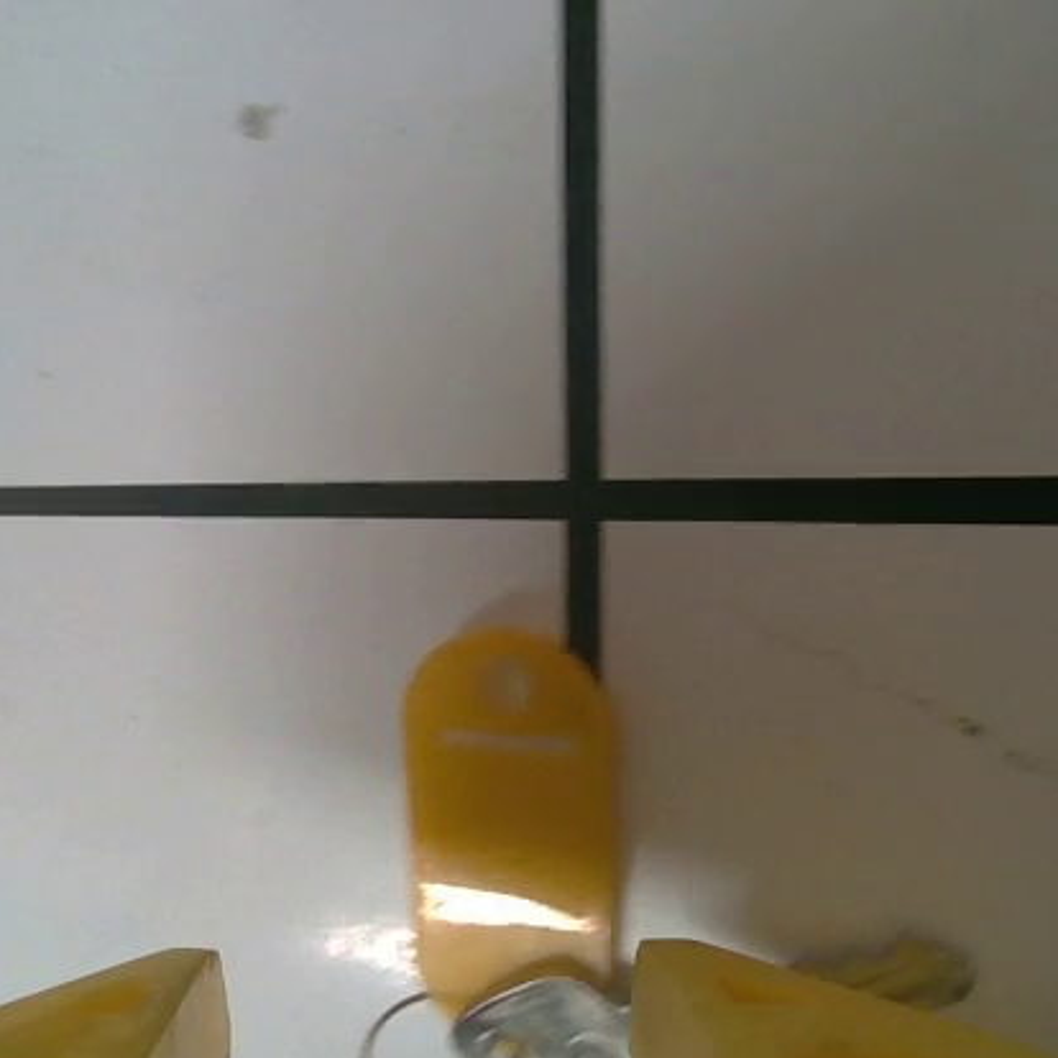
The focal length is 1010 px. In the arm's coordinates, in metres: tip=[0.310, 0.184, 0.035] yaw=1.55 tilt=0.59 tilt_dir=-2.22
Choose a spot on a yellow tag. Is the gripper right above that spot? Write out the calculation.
Yellow tag: at (512, 729)
Where the gripper would land: (513, 917)
Offset right in the picture ≈ 0.001 m
Offset up in the picture ≈ 0.022 m
Picture right, in the arm's axes = (cos(yaw), sin(yaw)) = (cos(1.55), sin(1.55)) = (0.021, 1.000)
Picture up, in the arm's axes = (-sin(yaw), cos(yaw)) = (-1.000, 0.021)
Move = offset right × picture right + offset up × picture up = 0.001 × (0.021, 1.000) + 0.022 × (-1.000, 0.021) = (-0.022, 0.001) m
New position = tip + move = (0.310, 0.184) + (-0.022, 0.001) = (0.288, 0.185) m
Length of the move = √((-0.022)² + 0.001²) = 0.022 m
Lined up (within 0.02 m)? 0.022 ≥ 0.02, so no
